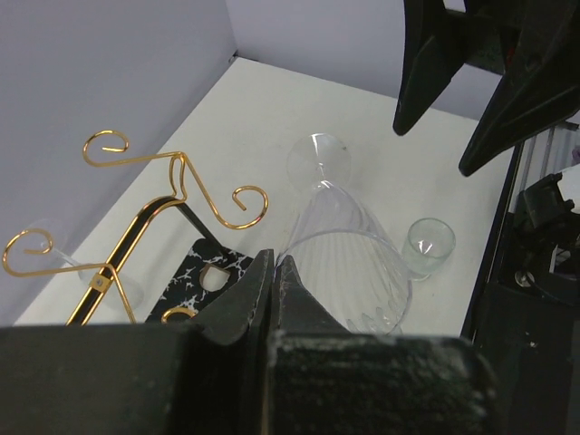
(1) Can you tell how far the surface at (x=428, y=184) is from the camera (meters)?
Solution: 0.696 meters or so.
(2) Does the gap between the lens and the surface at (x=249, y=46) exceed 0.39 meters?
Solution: yep
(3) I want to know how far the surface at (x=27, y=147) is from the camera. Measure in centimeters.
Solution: About 55.8 centimeters from the camera.
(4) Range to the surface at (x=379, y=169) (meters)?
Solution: It's roughly 0.724 meters from the lens.
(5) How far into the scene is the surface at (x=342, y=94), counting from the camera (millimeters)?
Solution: The camera is 836 millimeters from the surface at (x=342, y=94).
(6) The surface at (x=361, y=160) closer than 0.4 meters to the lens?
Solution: nope
